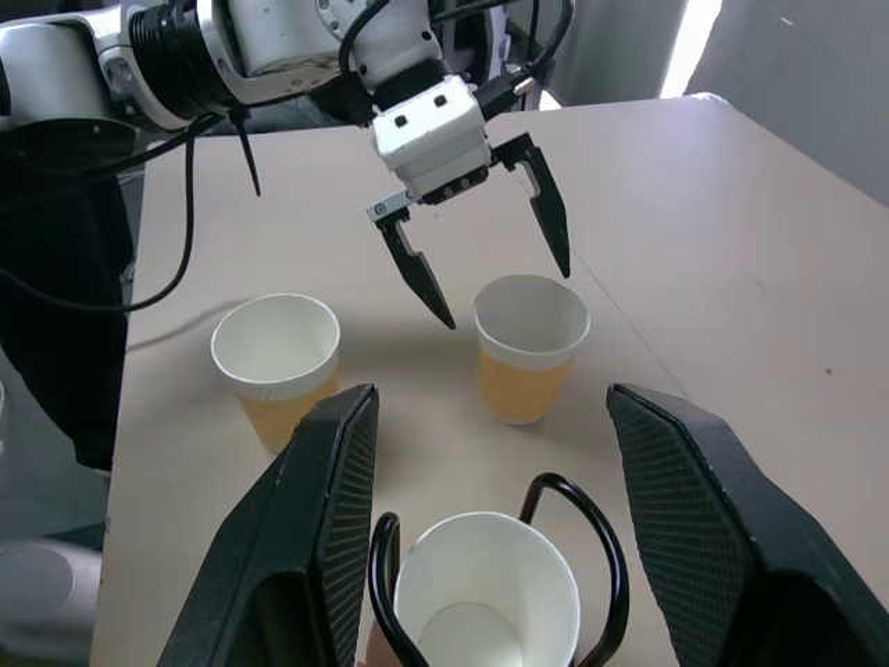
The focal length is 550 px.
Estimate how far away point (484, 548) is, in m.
0.248
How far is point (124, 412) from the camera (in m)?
0.382
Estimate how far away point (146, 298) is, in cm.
46.1
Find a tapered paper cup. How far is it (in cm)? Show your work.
Pixel: (275, 343)
Opposite edges: (235, 393), (339, 331)
Size in pixels = √((339 - 235)² + (393 - 331)²) = 121 px
Actual size ≈ 6.8 cm
Depth = focal length × actual size / size in pixels = 550 × 6.8 / 121 = 30.9 cm
